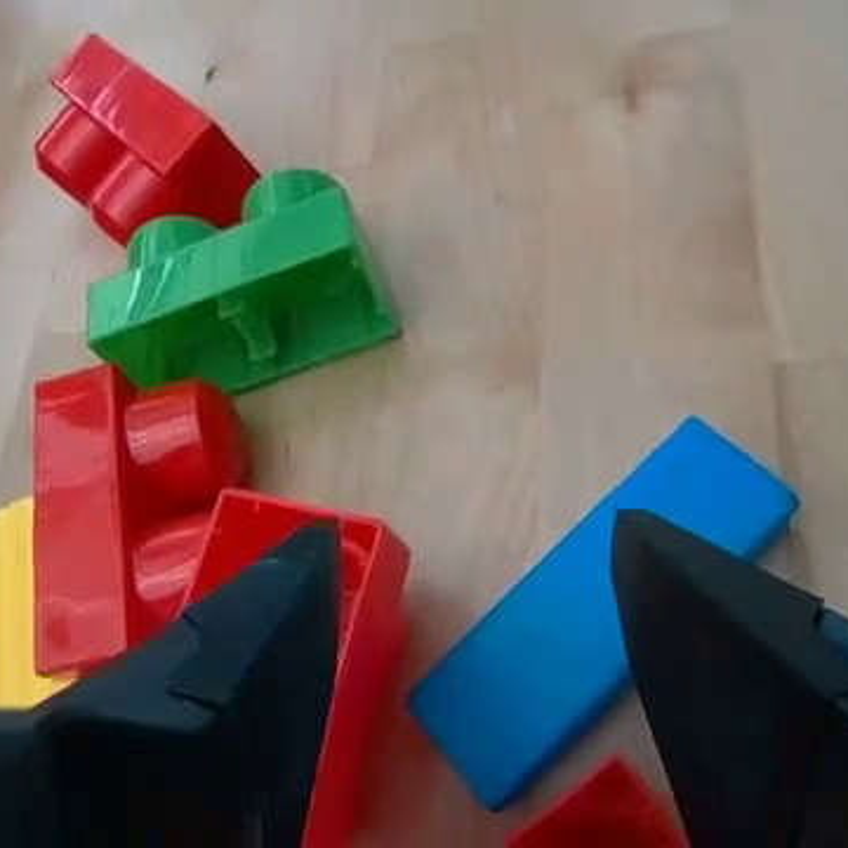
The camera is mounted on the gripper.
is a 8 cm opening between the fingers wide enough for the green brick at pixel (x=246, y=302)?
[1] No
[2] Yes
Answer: 2
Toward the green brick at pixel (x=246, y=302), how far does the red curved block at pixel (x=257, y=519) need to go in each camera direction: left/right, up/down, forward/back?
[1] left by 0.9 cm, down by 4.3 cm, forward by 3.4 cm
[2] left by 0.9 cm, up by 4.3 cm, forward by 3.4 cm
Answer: 2
